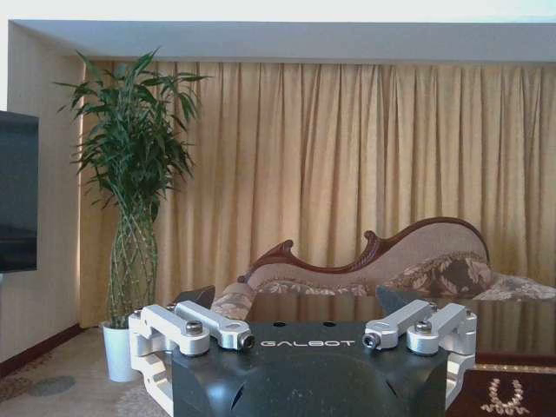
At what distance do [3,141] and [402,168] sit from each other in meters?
2.810

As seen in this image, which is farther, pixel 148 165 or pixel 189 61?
pixel 189 61

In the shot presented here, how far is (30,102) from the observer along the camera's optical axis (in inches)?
93.12

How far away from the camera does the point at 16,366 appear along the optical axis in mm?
2285

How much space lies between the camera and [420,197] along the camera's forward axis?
2.927 meters

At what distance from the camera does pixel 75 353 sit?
8.389 ft

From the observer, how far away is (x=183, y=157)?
2.411 meters

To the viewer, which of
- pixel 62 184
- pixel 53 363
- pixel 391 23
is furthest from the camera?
pixel 62 184

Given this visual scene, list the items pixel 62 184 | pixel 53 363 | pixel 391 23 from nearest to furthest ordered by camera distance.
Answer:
1. pixel 391 23
2. pixel 53 363
3. pixel 62 184

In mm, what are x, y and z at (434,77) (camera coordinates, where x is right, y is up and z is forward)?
(1333, 1161, 2910)

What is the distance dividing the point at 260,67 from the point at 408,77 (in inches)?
50.01

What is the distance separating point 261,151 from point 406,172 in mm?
1237

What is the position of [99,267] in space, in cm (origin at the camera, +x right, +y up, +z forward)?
(-158.9, -47.7, 300.8)

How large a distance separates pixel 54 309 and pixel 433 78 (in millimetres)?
3642

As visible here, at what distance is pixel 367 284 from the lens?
220.4cm

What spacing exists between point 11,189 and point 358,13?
7.698 feet

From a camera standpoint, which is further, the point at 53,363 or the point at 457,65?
the point at 457,65

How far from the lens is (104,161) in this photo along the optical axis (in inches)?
85.04

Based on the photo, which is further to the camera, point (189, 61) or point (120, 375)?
point (189, 61)

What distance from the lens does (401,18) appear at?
6.793 ft

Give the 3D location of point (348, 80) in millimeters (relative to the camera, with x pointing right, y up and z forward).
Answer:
(593, 1132, 2905)

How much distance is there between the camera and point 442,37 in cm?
226.2

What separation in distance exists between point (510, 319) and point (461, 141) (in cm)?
234.8
